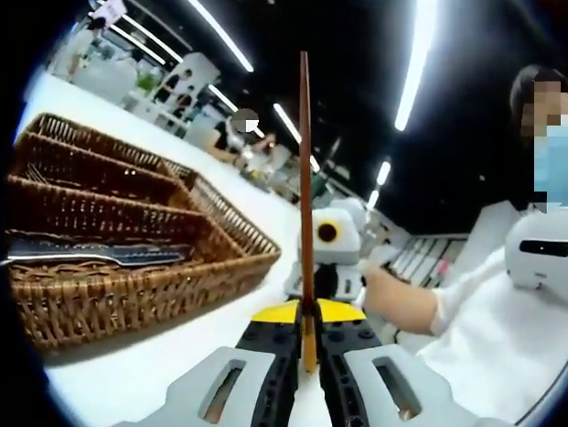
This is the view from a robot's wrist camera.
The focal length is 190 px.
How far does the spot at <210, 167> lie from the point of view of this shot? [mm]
878
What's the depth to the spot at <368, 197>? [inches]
184.3
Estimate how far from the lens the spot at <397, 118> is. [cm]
210.0
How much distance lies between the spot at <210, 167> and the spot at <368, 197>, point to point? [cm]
457.6
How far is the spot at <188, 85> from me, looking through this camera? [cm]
292.1
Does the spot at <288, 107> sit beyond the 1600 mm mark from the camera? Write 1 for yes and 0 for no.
1
